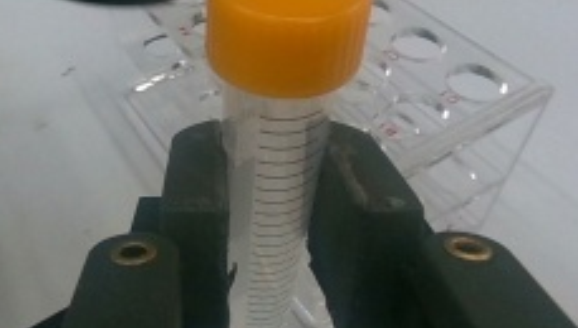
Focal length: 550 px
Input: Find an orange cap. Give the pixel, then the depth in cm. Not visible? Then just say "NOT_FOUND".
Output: (289, 16), 6.0 centimetres
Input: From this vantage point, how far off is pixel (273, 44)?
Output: Estimated at 6.1 centimetres.
